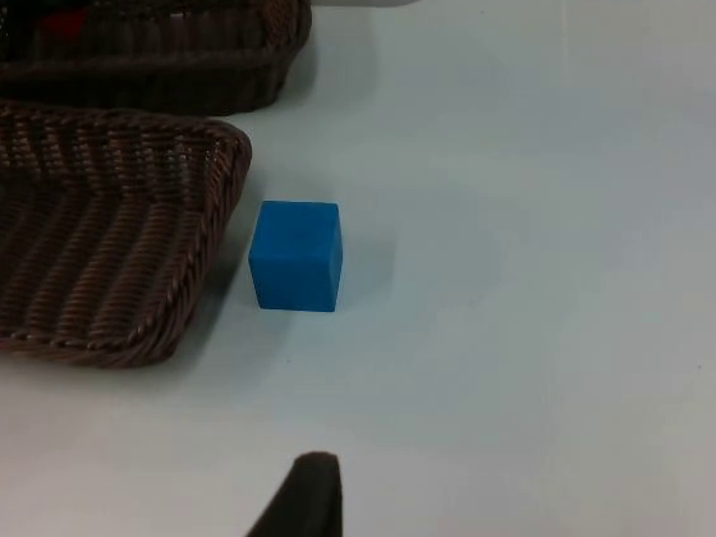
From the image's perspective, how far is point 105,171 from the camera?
0.551 metres

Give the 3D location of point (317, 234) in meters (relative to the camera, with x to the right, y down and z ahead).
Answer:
(-0.024, -0.021, 0.472)

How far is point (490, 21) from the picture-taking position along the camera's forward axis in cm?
69.9

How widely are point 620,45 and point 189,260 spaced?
42.5cm

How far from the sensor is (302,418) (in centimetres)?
44.5

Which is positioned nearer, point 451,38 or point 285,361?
point 285,361

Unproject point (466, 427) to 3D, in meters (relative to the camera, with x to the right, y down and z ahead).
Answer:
(0.061, 0.090, 0.434)

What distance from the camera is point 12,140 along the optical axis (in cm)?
55.7

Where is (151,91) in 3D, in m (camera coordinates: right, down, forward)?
(-0.152, -0.131, 0.587)

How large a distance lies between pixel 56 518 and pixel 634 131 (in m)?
0.471

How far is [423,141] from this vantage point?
0.599 m

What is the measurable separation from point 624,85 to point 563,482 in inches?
14.00

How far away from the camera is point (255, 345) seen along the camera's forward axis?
0.481 metres

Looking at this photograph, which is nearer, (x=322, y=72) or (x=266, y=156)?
(x=266, y=156)

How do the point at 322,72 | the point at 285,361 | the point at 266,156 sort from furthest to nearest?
the point at 322,72 > the point at 266,156 > the point at 285,361

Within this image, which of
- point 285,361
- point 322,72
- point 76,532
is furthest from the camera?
point 322,72

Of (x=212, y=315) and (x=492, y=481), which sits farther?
(x=212, y=315)

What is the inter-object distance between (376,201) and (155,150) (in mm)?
155

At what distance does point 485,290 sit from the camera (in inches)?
19.59

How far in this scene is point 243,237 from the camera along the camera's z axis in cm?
54.3

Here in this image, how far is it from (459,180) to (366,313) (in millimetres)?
137

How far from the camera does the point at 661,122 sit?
1.954 ft

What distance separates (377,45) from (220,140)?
0.765ft
